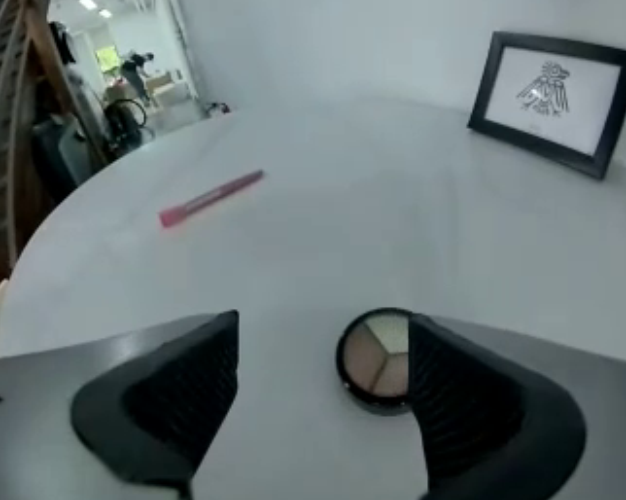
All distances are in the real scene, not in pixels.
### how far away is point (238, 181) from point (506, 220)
Roughly 9.9 inches

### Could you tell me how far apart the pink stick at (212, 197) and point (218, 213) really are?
Roughly 1.0 inches

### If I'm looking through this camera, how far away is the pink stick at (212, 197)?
Roughly 11.4 inches

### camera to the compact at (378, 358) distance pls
Roughly 5.3 inches

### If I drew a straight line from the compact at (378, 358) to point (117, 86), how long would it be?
Roughly 197.7 inches

